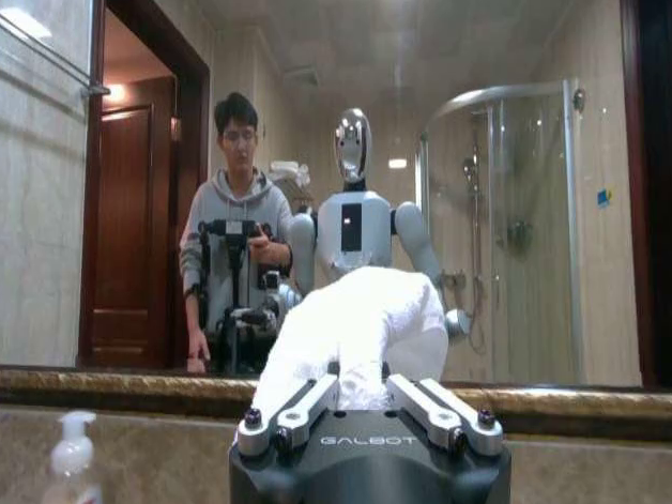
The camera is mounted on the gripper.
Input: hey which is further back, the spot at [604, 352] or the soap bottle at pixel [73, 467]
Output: spot at [604, 352]
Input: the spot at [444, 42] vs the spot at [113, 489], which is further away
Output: spot at [444, 42]
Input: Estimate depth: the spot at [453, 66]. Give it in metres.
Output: 2.13
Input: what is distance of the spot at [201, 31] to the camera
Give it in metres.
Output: 1.75
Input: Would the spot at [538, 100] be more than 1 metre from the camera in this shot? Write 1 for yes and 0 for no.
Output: 1
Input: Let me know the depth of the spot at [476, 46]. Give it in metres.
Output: 2.02
